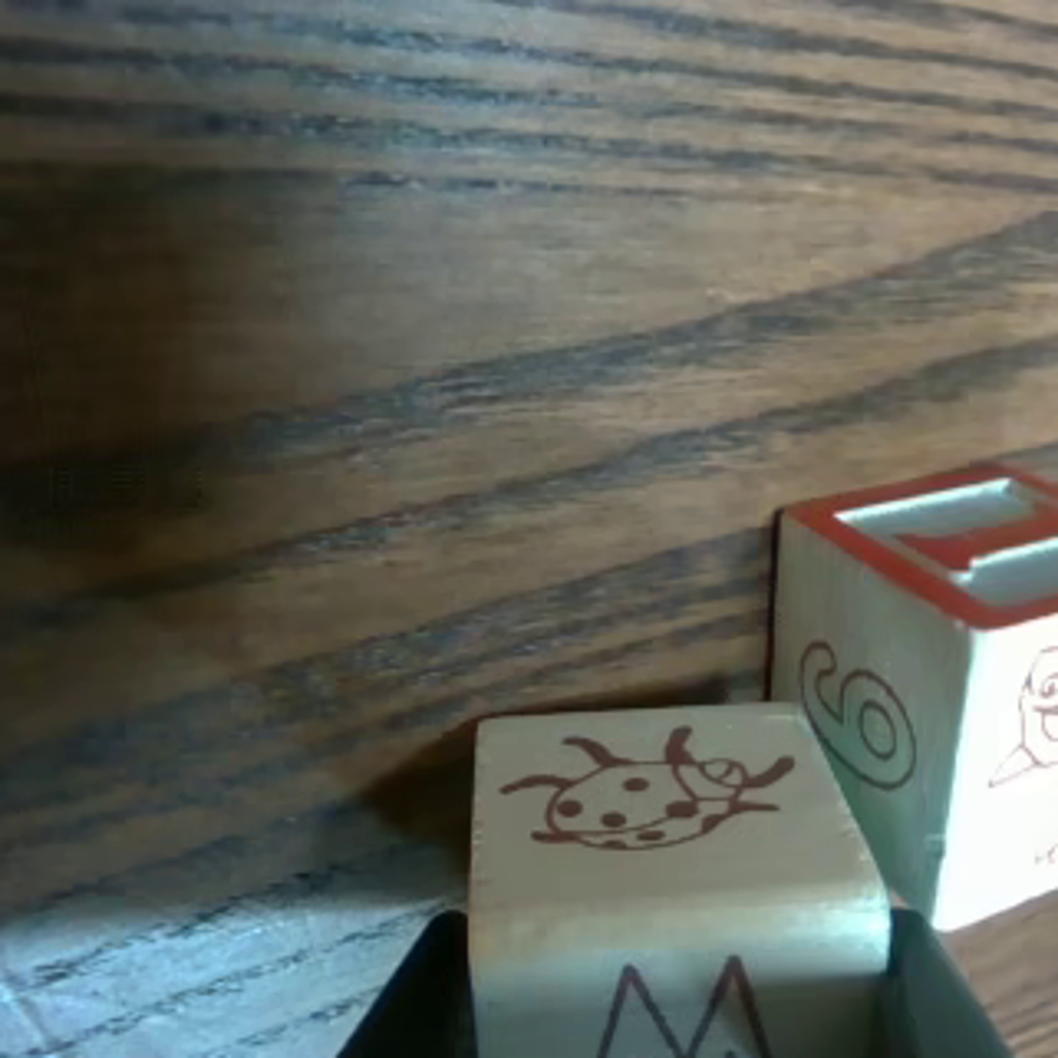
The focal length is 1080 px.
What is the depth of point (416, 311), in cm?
8.3
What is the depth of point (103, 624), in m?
0.081
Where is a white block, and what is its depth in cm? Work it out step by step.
Position in the image: (677, 894)
Edges: (469, 944), (888, 944)
Span in the image = 888 − 469 = 419 px
Physical span ≈ 3.0 cm
Distance from the camera = focal length × physical span / span in the image = 1080 × 3.0 / 419 = 7.7 cm
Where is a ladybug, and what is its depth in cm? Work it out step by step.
Position in the image: (634, 805)
Edges: (552, 798), (782, 776)
Span in the image = √((782 − 552)² + (798 − 776)²) = 231 px
Physical span ≈ 1.9 cm
Distance from the camera = focal length × physical span / span in the image = 1080 × 1.9 / 231 = 8.9 cm
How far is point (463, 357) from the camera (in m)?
0.086
